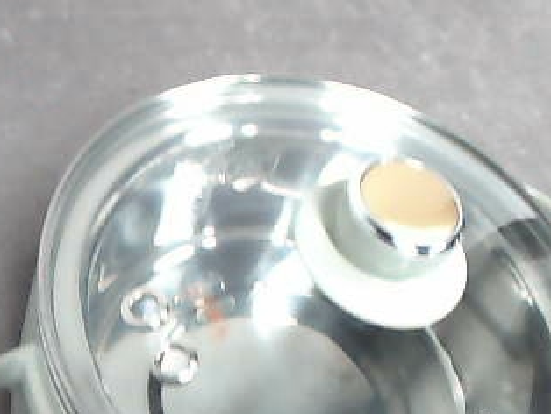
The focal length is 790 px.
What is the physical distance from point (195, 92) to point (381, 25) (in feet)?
1.208

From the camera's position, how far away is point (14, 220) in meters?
0.468

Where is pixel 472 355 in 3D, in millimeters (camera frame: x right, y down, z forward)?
(100, 75, 392)

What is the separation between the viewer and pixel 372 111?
39.8 cm

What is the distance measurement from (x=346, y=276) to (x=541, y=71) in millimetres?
510

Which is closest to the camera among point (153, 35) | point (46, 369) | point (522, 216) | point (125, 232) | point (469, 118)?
point (46, 369)

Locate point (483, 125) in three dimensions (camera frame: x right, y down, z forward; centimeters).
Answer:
(16.9, -6.6, 64.9)

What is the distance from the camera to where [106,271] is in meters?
0.325

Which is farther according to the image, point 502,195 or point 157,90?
point 157,90

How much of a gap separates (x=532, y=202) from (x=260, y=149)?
13.5 centimetres

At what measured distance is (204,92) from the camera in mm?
370

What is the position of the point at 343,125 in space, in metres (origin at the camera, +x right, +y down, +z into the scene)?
(0.033, -0.040, 0.395)

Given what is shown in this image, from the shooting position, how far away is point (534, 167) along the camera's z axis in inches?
24.93

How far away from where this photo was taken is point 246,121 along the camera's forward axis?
1.234 ft

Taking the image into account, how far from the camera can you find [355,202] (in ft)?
0.909

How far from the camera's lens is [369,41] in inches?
26.66

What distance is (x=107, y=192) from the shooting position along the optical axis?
0.327 meters

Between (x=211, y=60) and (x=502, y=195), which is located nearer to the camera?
(x=502, y=195)

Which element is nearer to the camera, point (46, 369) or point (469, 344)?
point (46, 369)

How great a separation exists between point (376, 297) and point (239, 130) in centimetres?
12.5

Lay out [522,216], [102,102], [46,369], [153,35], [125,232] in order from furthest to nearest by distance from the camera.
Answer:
[153,35] > [102,102] > [522,216] > [125,232] > [46,369]

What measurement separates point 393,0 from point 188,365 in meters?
0.467

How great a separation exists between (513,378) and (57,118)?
327 millimetres
